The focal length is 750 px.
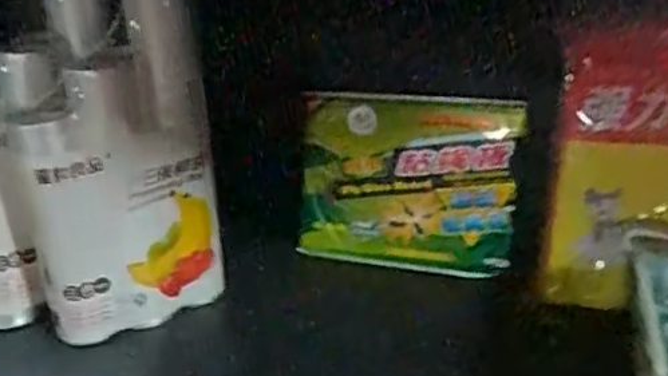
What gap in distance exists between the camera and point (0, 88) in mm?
534

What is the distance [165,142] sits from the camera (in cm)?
51.4

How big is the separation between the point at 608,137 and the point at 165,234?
1.048 ft

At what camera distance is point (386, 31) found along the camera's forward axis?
582 mm

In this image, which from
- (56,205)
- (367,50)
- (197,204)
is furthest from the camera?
(367,50)

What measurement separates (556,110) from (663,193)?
9.2cm

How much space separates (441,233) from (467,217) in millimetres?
26

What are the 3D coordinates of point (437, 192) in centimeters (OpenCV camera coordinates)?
(8.1, 0.4, 61.9)

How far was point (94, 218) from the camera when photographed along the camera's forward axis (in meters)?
0.506

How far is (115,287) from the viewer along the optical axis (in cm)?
54.1

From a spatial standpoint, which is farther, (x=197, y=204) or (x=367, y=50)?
(x=367, y=50)

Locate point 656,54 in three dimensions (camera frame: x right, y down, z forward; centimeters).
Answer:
(20.9, -8.6, 53.0)

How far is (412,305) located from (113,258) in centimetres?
25.7

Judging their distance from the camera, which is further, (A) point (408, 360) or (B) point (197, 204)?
(A) point (408, 360)

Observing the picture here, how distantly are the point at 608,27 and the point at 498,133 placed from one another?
0.104 meters

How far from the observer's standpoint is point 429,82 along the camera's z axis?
2.155ft

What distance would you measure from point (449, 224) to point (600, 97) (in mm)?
147

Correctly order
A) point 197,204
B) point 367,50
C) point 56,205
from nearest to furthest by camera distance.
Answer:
1. point 56,205
2. point 197,204
3. point 367,50

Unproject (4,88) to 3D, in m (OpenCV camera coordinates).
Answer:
(-0.243, -0.074, 0.534)

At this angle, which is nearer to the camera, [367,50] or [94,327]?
[94,327]

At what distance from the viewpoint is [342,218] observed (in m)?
0.657

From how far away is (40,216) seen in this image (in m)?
0.503

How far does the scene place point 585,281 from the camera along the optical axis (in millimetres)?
574
